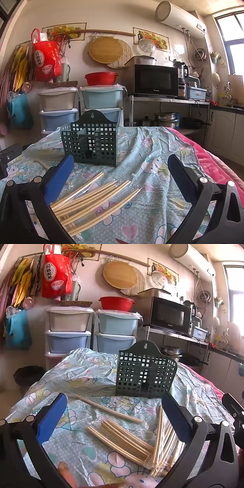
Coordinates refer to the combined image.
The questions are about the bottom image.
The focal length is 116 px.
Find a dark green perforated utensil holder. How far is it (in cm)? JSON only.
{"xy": [145, 373], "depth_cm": 30.8}
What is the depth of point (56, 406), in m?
0.084
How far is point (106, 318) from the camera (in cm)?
76.7
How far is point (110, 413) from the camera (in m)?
0.255
